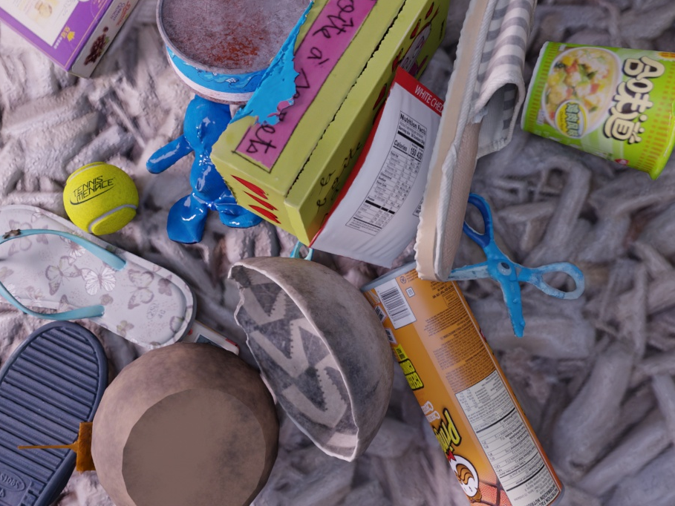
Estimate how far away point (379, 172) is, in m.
0.519
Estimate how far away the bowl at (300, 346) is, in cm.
55.2
